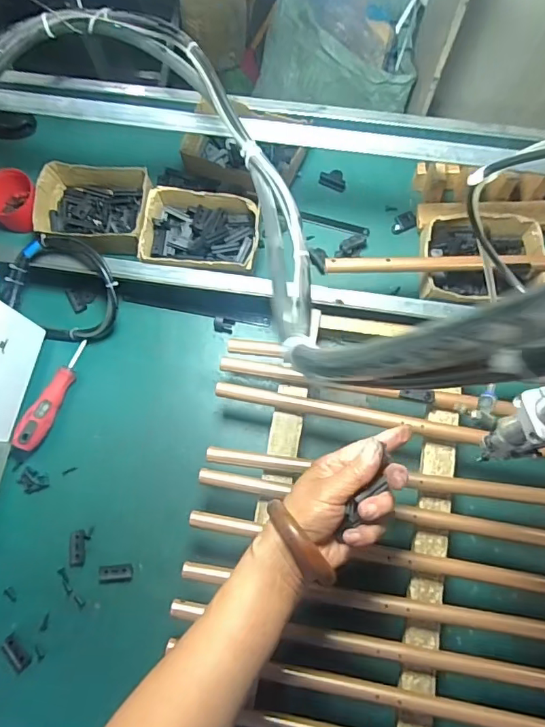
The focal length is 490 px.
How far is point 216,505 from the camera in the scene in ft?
1.868

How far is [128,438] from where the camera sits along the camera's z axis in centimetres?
60.0

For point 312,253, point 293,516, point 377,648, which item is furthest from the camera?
point 312,253

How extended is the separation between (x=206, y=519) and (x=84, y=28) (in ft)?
1.630

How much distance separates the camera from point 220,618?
36.7cm

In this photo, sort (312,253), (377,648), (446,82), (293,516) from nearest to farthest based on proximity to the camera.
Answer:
(293,516)
(377,648)
(312,253)
(446,82)

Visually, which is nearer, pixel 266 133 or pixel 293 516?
pixel 293 516

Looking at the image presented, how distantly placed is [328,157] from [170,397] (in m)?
0.382

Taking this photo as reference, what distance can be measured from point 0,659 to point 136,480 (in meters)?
0.231

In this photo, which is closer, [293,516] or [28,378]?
[293,516]

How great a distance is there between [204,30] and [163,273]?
1194 millimetres

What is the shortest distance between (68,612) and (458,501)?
1.476 ft

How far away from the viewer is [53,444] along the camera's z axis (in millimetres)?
599

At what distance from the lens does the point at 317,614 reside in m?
0.523

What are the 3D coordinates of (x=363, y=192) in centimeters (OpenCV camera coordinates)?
(12.1, -22.7, 65.5)

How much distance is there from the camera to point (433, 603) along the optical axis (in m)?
0.480

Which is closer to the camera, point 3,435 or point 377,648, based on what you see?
point 377,648

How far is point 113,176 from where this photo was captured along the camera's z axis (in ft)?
2.072

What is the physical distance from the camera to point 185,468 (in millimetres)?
581

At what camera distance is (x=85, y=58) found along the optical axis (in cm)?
102.7

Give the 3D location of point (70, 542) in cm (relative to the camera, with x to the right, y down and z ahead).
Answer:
(-22.8, 20.2, 55.6)

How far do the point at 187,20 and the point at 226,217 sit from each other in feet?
3.531

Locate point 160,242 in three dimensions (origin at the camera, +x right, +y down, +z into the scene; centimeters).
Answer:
(-14.0, -15.1, 61.7)
